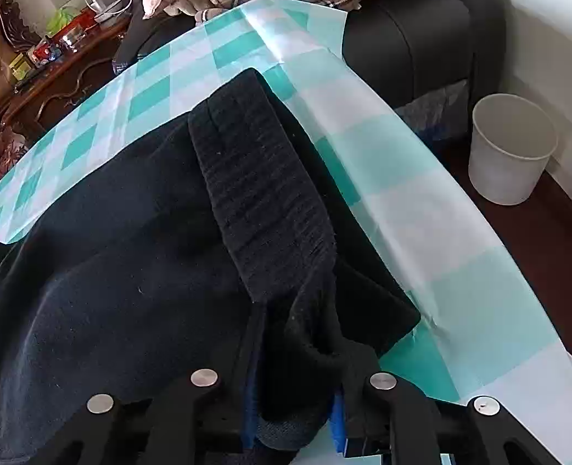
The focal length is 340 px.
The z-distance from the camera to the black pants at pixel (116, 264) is 0.19 meters.
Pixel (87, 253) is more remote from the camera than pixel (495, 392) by 0.09 meters.
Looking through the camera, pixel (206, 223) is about 0.18 meters away.
